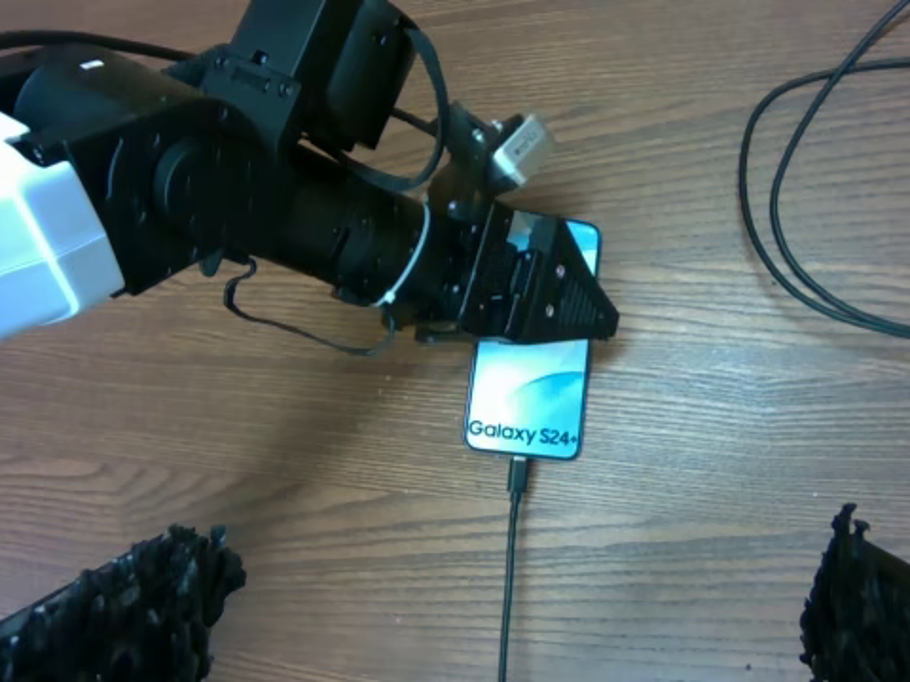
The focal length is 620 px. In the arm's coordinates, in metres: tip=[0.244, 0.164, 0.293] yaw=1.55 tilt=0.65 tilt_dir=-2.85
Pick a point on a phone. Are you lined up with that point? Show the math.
Phone: at (526, 377)
Spot straight below the gripper: (635, 483)
Offset right in the picture ≈ -0.068 m
Offset up in the picture ≈ 0.067 m
Picture right, in the arm's axes = (cos(yaw), sin(yaw)) = (cos(1.55), sin(1.55)) = (0.021, 1.000)
Picture up, in the arm's axes = (-sin(yaw), cos(yaw)) = (-1.000, 0.021)
Move = offset right × picture right + offset up × picture up = -0.068 × (0.021, 1.000) + 0.067 × (-1.000, 0.021) = (-0.068, -0.067) m
New position = tip + move = (0.244, 0.164) + (-0.068, -0.067) = (0.176, 0.097) m
Length of the move = √((-0.068)² + (-0.067)²) = 0.095 m
Lined up (within 0.02 m)? 0.095 ≥ 0.02, so no
